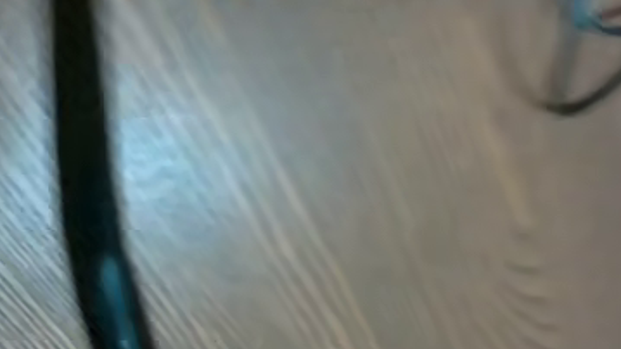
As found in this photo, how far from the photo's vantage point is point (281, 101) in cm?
23.8

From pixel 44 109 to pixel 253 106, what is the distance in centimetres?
8.3

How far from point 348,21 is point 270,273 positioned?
0.379 ft

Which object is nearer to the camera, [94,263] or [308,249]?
[94,263]

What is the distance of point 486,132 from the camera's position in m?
0.319

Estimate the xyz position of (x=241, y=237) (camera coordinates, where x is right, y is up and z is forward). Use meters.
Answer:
(-0.031, -0.028, 0.243)

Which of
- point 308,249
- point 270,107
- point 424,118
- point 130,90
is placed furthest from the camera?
point 424,118

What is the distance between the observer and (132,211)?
0.209m

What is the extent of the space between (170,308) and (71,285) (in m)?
0.045

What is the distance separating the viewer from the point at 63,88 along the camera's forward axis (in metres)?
0.184

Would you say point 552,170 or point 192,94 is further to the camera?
point 552,170

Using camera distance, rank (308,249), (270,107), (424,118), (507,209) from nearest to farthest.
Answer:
(270,107)
(308,249)
(424,118)
(507,209)

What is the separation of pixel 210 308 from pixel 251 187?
57 mm

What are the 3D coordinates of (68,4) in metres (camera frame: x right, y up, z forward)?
(-0.080, 0.057, 0.179)

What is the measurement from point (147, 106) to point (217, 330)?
0.107 meters

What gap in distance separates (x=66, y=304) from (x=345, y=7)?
0.166 meters

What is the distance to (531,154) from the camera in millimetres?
348

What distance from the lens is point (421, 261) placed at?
31.6 cm

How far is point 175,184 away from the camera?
217mm

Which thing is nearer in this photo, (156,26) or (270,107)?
(156,26)

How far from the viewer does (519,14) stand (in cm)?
31.0

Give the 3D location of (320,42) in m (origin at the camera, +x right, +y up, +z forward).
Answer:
(0.003, 0.055, 0.243)

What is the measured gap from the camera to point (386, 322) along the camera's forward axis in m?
0.312
